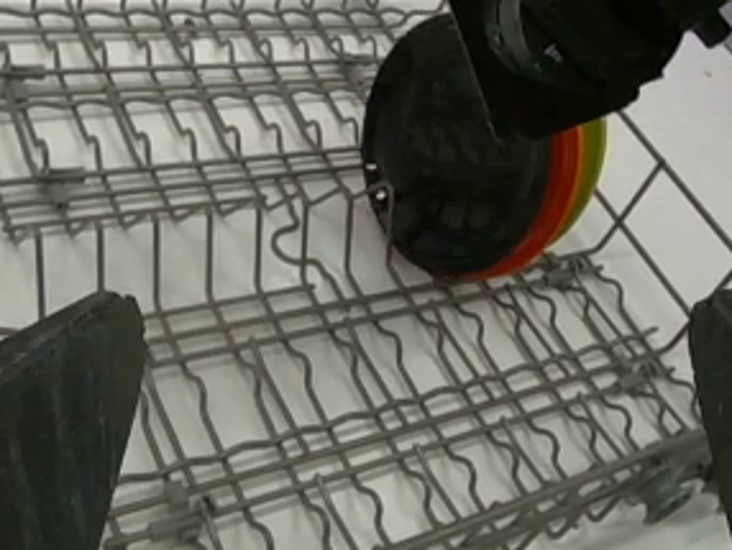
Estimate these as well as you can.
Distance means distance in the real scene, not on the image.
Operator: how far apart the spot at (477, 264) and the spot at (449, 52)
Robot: 11.8 cm
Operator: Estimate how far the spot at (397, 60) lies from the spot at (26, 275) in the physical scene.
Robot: 23.2 cm
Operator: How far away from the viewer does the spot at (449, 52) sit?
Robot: 54.3 cm
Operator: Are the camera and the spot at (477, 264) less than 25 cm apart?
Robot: no
